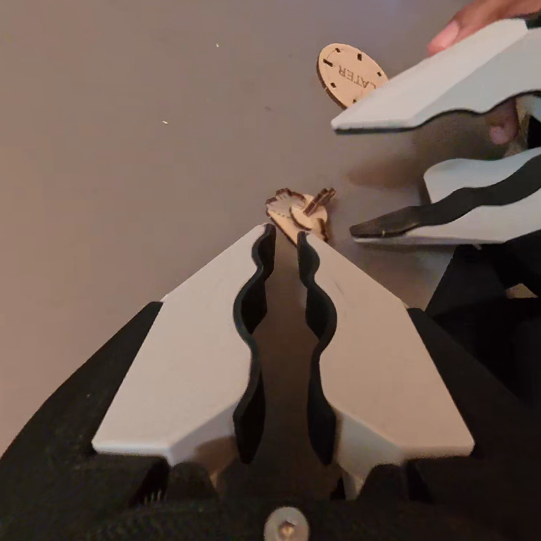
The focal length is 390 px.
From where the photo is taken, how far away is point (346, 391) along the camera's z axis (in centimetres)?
7.3

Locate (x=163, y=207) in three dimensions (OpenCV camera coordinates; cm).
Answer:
(-4.1, -2.5, 15.4)

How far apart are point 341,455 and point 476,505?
0.085 feet

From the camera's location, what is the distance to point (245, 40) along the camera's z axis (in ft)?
0.668

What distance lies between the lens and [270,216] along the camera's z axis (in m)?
0.172

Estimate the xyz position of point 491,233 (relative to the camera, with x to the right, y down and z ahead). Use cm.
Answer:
(9.2, -1.5, 15.4)

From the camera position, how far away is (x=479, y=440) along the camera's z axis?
63 mm

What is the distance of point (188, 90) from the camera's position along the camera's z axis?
178mm

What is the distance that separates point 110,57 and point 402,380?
0.568 ft

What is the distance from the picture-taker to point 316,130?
0.202 metres

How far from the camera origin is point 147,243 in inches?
5.77

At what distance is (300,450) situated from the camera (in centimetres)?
14.2

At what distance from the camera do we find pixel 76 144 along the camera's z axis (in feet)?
0.489

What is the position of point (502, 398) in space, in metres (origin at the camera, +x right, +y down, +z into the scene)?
(0.044, 0.024, 0.070)
